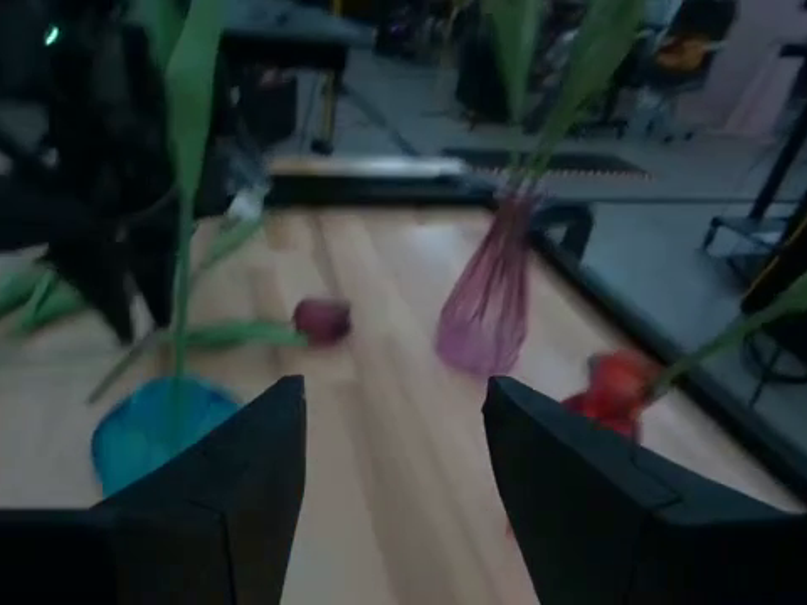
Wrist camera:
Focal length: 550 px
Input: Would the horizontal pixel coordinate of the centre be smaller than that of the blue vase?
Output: no
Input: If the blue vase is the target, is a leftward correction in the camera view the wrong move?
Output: no
